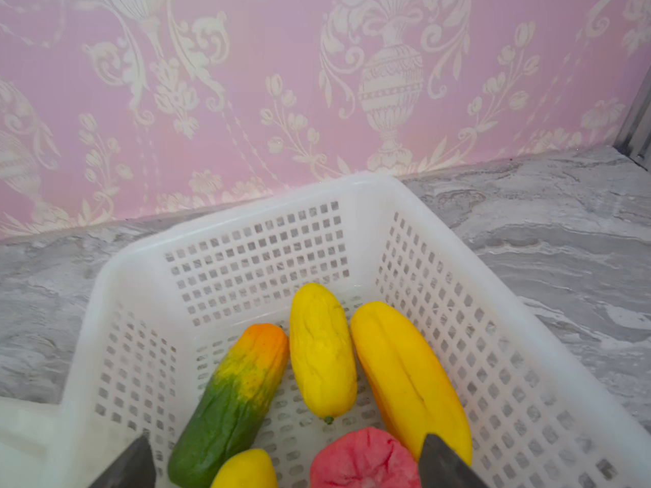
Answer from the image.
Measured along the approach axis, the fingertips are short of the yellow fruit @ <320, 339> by 14.3 centimeters.
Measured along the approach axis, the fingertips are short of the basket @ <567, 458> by 4.4 centimeters.
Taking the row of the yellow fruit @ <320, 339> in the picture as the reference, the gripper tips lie below it.
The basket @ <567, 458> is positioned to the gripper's right.
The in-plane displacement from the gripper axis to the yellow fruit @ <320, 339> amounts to 3.0 centimeters right and 7.9 centimeters down.
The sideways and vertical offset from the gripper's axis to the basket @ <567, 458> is 13.8 centimeters right and 6.7 centimeters down.
